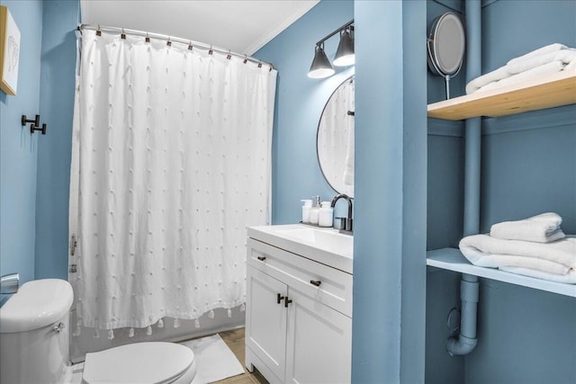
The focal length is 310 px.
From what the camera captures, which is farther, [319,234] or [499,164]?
[319,234]

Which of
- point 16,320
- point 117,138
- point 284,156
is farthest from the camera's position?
point 284,156

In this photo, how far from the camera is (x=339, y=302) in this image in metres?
1.26

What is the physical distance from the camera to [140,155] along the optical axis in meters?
2.10

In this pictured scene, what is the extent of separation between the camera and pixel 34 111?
64.9 inches

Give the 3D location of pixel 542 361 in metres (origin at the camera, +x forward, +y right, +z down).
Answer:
(1.02, 0.83, 0.55)

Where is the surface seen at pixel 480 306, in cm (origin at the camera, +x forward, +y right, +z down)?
(118, 72, 43)

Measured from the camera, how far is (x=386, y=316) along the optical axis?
3.26 ft

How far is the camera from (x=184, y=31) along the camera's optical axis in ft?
8.74

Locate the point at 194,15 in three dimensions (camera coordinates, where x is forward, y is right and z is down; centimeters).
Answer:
(241, -72, -136)

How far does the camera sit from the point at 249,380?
192 centimetres

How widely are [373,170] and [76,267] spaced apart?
193cm

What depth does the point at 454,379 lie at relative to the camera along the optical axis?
121 centimetres

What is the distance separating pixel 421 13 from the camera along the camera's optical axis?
3.22ft

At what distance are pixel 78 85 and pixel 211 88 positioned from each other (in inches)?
32.7

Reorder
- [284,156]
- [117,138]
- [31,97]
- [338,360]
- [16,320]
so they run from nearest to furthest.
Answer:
[16,320] < [338,360] < [31,97] < [117,138] < [284,156]

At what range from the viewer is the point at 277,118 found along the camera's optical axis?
2691mm

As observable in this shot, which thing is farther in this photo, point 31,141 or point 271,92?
point 271,92

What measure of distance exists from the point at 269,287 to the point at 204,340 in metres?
1.04

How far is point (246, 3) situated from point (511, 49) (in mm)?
1792

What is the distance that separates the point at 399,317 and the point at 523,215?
1.83ft

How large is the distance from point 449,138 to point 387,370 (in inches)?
32.8

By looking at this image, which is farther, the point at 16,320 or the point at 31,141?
the point at 31,141
